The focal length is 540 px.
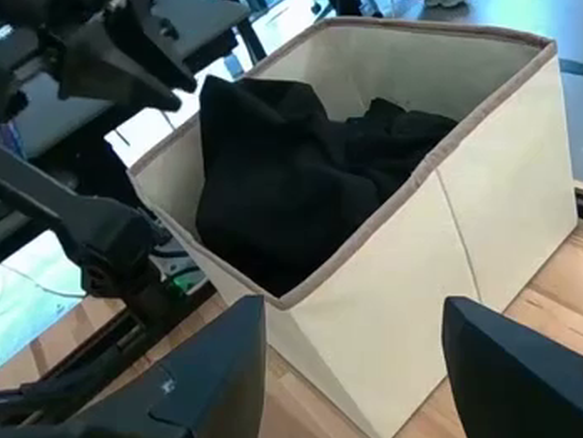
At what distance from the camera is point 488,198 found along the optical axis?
41.3 centimetres

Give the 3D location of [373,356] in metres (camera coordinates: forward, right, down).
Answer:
(0.395, 0.061, 0.101)

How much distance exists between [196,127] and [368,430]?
1.145 feet

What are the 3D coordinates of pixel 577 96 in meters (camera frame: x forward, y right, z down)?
(2.053, 1.108, -0.476)

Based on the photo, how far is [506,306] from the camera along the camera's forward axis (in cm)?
49.2

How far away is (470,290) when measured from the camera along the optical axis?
1.445 ft

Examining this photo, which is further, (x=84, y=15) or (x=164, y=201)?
(x=164, y=201)

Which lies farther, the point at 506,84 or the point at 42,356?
the point at 42,356

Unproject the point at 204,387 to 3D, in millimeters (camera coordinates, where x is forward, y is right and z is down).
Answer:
(68, -11, 21)

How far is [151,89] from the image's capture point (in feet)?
1.234

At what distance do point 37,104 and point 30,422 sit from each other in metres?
0.678

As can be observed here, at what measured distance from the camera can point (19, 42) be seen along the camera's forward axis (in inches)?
12.80

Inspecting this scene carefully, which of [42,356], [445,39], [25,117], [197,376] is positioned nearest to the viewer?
[197,376]

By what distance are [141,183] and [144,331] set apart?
0.203m

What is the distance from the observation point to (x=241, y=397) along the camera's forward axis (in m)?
0.080

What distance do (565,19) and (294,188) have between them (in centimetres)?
253.2

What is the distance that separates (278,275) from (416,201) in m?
0.144

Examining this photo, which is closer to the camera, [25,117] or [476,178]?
[476,178]

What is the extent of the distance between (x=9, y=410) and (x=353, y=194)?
45.4 cm

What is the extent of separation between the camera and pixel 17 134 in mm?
1027

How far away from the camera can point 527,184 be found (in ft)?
1.438

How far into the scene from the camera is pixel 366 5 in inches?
121.75

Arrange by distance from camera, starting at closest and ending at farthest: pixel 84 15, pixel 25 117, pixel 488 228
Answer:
pixel 84 15
pixel 488 228
pixel 25 117
